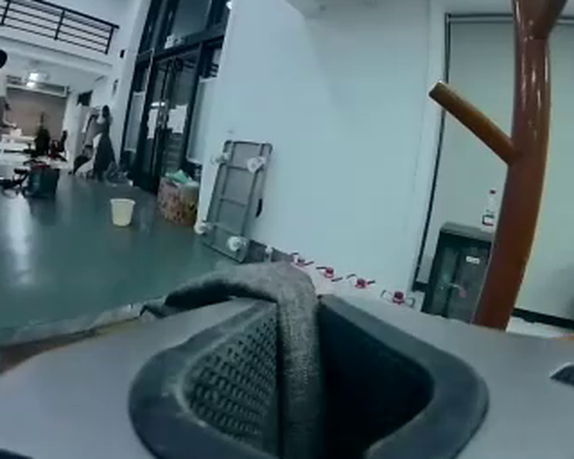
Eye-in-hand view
Question: If I'm looking through this camera, how far away is pixel 173,284 (cm)?
Answer: Estimated at 192 centimetres.

Question: Work out how far pixel 124,112 is from the camera's viewpoint. (Unit: cm)
Answer: Somewhere near 489 centimetres.

Question: Where along the depth axis is pixel 67,101, counting from the camera (cm)?
Answer: 610 centimetres from the camera.

Question: Which is closer: pixel 309,38, pixel 160,11?
Answer: That's pixel 309,38.

